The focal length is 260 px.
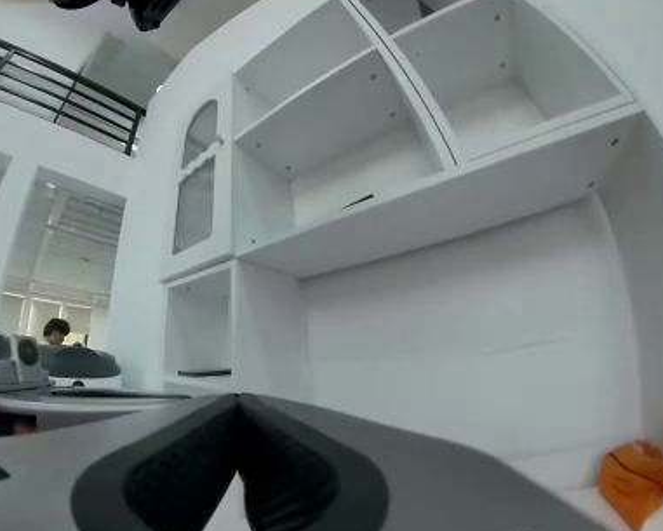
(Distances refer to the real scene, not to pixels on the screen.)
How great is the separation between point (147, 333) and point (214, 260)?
35.56 inches

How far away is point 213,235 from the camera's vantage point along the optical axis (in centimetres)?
50.6

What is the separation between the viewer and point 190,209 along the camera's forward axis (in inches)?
23.14

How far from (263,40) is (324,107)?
1.074 metres

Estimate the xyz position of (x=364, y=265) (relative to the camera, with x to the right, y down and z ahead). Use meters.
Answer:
(0.074, 0.000, 0.608)

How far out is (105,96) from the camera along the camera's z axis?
1.697 m

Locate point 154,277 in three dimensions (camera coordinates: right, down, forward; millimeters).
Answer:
(-884, 70, 1123)

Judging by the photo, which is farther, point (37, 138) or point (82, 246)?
point (82, 246)

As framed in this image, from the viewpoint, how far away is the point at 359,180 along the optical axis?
0.648m

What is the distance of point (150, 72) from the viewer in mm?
2178

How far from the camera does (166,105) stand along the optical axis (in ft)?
5.666

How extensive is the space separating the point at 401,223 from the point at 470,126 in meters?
0.344

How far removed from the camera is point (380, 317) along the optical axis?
1.863 ft

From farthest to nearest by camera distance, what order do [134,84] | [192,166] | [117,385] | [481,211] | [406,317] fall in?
[134,84]
[117,385]
[192,166]
[406,317]
[481,211]

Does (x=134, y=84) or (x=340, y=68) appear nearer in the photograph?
(x=340, y=68)

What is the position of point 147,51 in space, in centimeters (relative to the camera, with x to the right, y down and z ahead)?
(-196.1, -257.7, 201.5)

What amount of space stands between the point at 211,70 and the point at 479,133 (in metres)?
1.728

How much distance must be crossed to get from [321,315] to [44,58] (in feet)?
11.136

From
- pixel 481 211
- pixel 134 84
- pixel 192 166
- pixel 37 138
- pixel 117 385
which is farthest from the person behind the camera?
pixel 134 84

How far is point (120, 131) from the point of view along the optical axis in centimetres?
186.8

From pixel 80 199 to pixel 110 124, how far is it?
0.866 meters

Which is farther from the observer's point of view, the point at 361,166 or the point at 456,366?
the point at 361,166

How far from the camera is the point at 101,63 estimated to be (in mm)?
1788
